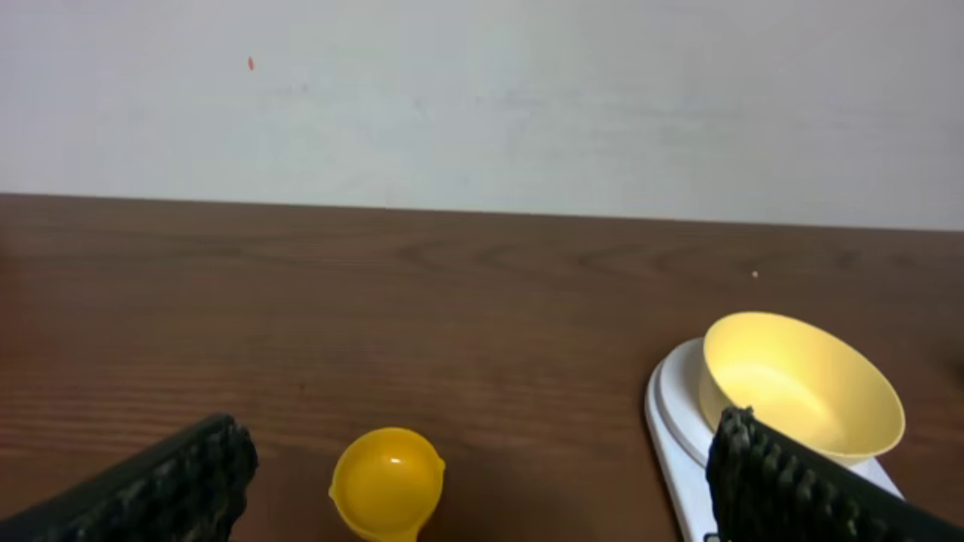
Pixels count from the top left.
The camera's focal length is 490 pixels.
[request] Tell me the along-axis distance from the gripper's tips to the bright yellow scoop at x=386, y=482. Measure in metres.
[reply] 0.151 metres ahead.
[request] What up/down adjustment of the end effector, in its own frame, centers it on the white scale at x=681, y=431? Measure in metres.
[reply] The gripper should go 0.171 metres down.
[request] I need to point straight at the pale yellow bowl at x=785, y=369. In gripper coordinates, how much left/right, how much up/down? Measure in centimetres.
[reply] Go 22.4 centimetres right and 15.3 centimetres down.
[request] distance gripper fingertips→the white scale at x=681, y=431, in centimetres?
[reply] 28.1 centimetres, roughly.
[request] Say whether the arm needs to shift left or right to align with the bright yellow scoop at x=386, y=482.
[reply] Left, judging by the image.
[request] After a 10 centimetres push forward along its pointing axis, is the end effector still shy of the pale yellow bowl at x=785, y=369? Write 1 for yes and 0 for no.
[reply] 1
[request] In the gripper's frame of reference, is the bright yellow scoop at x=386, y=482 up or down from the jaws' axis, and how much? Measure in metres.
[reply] It's 0.188 metres down.
